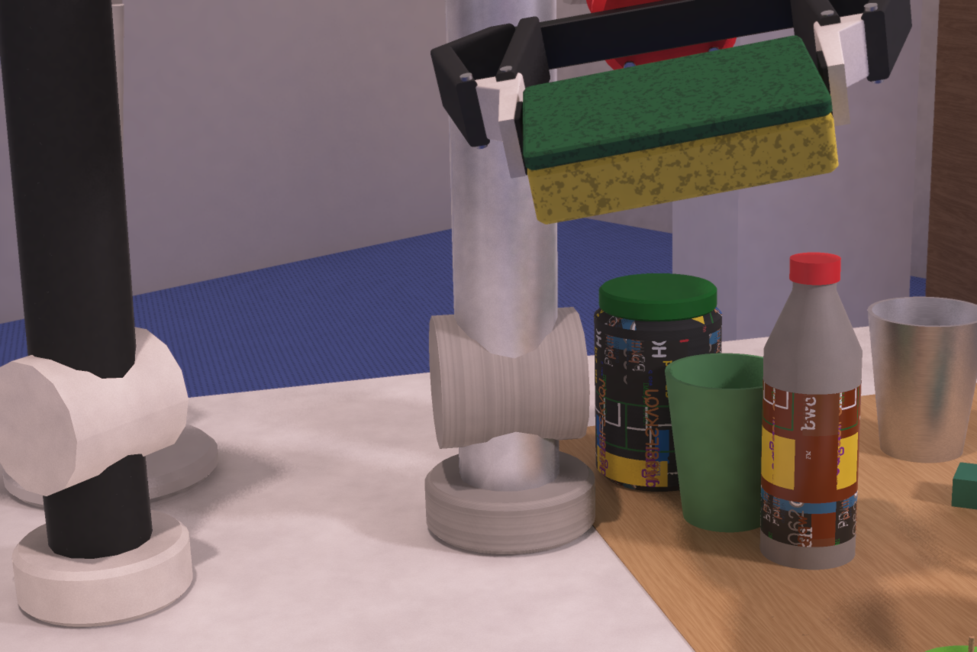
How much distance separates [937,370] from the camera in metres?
1.08

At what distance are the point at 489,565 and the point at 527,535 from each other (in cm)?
3.0

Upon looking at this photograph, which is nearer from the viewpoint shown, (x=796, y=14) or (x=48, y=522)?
(x=796, y=14)

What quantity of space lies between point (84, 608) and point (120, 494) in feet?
0.23

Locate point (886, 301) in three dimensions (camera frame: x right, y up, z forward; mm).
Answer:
(296, 18, 1141)

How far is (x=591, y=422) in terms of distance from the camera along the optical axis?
122.0 centimetres

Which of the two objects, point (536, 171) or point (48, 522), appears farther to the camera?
point (48, 522)

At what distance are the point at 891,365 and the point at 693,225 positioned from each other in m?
2.62

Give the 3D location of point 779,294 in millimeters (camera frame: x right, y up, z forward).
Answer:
(665, 72, 3509)

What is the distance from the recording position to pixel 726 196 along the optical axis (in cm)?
348.8

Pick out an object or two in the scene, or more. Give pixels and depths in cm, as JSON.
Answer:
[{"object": "jar", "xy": [636, 365], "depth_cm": 104.4}]

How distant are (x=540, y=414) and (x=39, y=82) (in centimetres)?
36.0

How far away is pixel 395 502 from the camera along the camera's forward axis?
1.07m

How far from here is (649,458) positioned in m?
1.06

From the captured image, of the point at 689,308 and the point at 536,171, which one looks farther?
the point at 689,308

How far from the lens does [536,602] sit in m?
0.91

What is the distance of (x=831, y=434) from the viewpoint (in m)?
0.92

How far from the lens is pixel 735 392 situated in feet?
3.15
